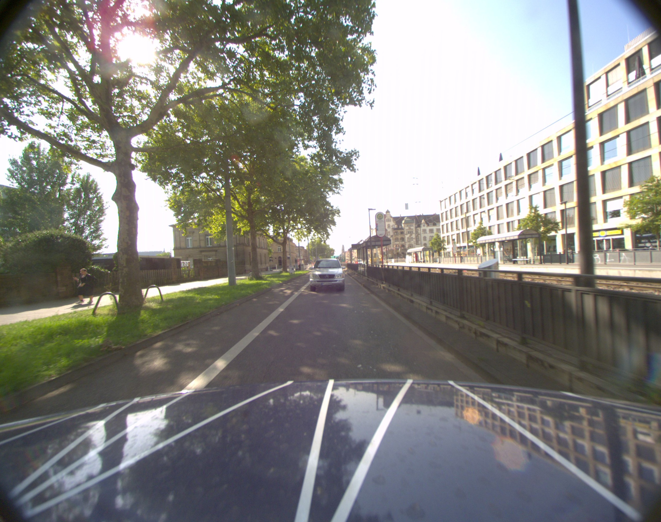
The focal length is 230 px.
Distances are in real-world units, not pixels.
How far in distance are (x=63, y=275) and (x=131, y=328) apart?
44.0 feet

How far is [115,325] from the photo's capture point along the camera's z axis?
623 cm

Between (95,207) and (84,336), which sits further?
(95,207)

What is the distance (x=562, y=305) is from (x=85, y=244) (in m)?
21.9

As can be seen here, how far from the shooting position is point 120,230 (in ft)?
25.7

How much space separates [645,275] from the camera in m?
9.76

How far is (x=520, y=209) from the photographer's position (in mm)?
43498

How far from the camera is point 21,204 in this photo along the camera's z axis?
22.4 m

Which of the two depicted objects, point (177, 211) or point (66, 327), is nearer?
point (66, 327)

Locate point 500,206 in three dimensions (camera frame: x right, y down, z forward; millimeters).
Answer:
(35172, -11936, 48497)

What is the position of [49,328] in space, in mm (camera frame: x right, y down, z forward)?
(-7370, 1699, 6049)

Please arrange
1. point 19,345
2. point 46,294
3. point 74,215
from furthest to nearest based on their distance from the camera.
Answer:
1. point 74,215
2. point 46,294
3. point 19,345

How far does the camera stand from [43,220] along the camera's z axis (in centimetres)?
2239

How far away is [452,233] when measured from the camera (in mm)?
67546

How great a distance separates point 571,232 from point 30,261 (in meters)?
55.8

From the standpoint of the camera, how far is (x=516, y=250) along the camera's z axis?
72.3ft

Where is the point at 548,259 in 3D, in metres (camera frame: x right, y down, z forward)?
(17.53, -0.31, 18.76)

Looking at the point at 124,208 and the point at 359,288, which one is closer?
the point at 124,208

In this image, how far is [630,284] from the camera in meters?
9.60

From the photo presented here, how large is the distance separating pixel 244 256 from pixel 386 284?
36.7m

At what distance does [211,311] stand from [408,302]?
20.9ft

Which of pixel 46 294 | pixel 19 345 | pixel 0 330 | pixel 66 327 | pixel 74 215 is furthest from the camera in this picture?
pixel 74 215

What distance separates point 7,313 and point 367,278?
1772cm
